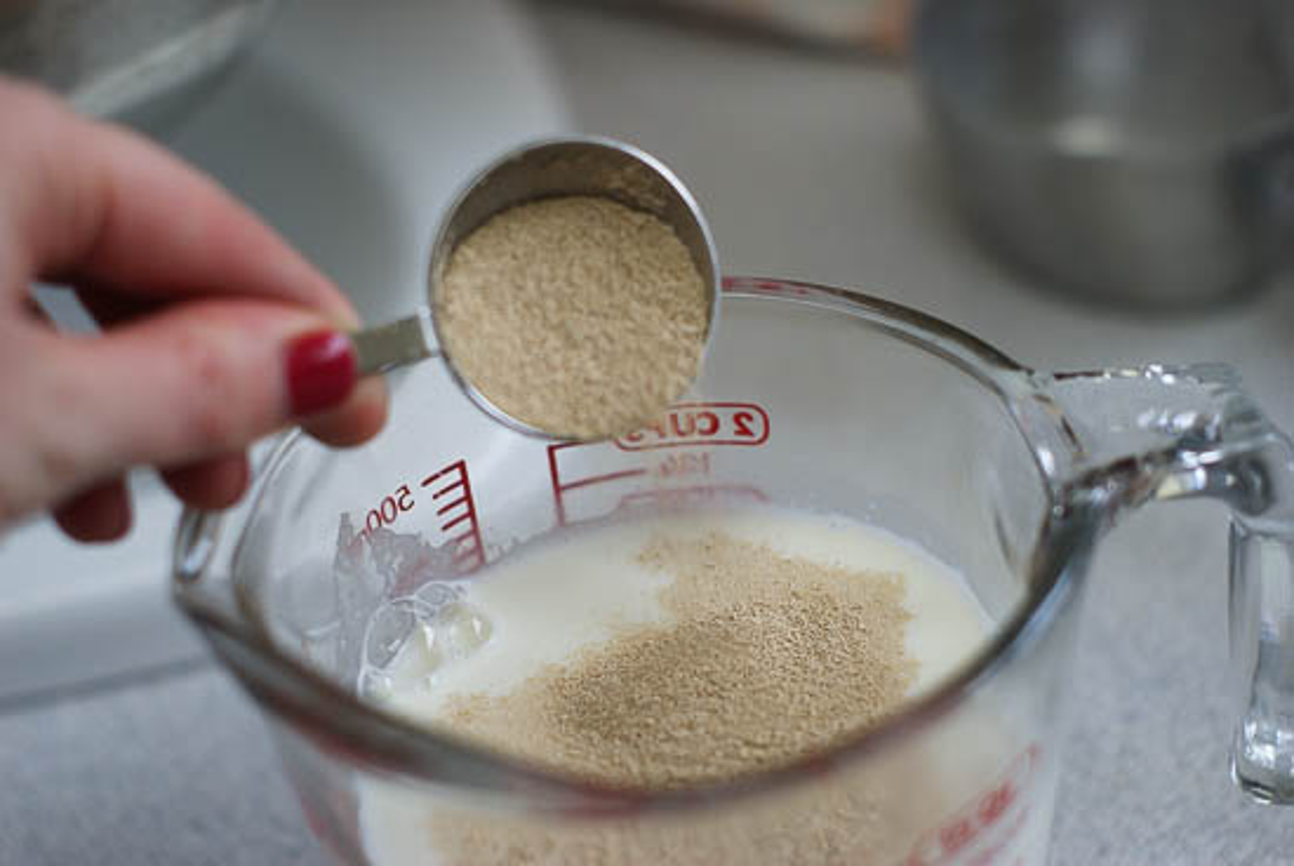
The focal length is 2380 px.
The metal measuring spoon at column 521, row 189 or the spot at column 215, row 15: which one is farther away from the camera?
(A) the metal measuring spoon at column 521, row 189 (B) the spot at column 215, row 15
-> (B)
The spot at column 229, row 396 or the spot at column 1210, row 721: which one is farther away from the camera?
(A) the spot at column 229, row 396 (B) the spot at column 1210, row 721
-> (B)
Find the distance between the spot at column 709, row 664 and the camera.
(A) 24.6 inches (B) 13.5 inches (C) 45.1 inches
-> (B)
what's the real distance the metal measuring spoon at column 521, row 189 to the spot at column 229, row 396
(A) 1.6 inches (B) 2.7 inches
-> (B)
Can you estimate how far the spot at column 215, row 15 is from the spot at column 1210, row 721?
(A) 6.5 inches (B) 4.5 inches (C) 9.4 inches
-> (C)
